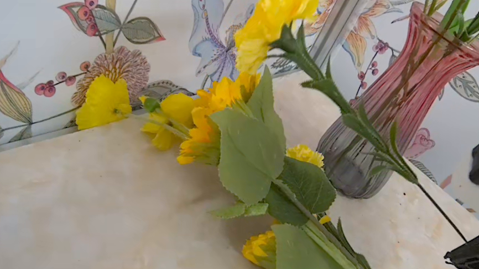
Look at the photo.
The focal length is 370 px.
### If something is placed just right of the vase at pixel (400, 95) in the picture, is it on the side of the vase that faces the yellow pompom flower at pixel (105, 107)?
no

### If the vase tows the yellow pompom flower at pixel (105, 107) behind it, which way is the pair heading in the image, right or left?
right

